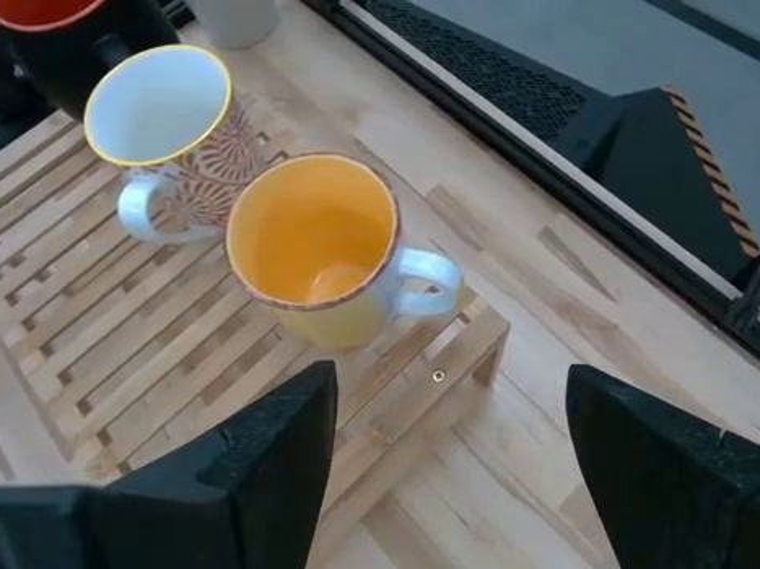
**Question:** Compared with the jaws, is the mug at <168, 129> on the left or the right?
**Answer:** Left.

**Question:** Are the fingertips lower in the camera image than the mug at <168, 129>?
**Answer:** Yes.

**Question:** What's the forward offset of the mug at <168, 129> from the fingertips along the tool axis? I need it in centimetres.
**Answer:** Roughly 24.2 centimeters.

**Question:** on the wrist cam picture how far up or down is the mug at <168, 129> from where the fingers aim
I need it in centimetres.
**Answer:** Up: 3.8 centimeters.

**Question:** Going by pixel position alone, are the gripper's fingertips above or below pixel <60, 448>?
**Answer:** Above.

